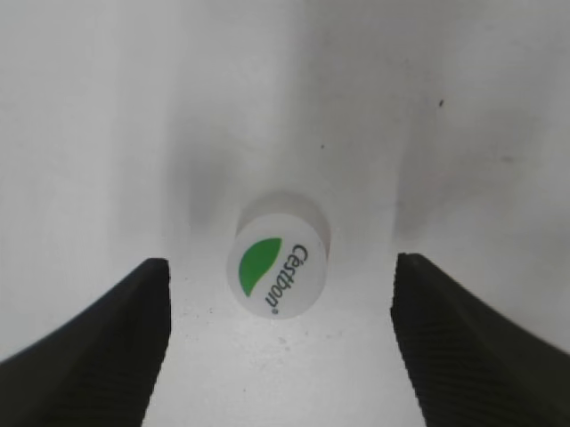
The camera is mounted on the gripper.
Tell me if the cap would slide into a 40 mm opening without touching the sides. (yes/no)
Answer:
Yes.
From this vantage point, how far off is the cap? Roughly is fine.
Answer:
132 mm.
